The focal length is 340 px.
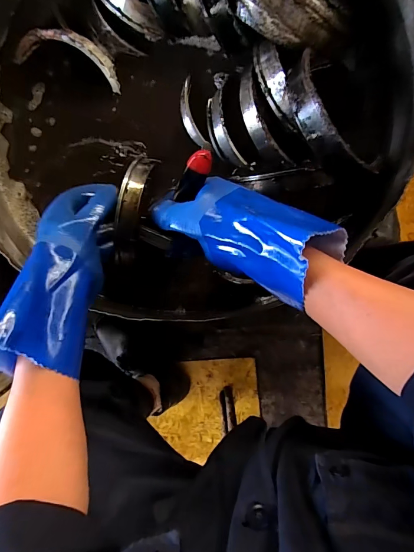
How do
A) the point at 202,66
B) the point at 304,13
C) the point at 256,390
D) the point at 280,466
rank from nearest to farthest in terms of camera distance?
the point at 280,466, the point at 304,13, the point at 202,66, the point at 256,390

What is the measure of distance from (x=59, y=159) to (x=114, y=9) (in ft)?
0.701

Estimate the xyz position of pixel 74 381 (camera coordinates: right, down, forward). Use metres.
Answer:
(-0.135, 0.107, 0.350)

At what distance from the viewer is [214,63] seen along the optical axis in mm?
479

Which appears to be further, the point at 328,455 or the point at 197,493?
the point at 197,493

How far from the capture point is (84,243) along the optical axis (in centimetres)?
37.0

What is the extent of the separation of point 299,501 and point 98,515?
7.98 inches

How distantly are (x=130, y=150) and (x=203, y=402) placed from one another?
0.613 metres

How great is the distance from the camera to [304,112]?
39.0 cm

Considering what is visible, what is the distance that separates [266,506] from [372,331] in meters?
0.162

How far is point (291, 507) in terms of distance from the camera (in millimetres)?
262

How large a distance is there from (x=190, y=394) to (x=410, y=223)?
648 mm

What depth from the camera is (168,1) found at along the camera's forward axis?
1.451ft

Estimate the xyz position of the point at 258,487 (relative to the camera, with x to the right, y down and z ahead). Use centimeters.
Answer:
(4.3, 17.8, 28.9)

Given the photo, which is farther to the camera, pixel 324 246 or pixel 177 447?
pixel 177 447

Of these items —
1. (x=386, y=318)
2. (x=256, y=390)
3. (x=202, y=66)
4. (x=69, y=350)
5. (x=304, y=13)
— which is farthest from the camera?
(x=256, y=390)

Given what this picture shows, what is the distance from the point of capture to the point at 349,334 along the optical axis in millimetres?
284

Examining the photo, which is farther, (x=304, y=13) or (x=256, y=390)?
(x=256, y=390)

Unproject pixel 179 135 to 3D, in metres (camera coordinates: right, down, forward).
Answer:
(-0.039, -0.200, 0.491)

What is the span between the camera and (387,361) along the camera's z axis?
0.266 m

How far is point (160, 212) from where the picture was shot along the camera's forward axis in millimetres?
384

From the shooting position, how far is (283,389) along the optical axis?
0.828 m

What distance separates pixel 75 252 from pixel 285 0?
1.201 ft
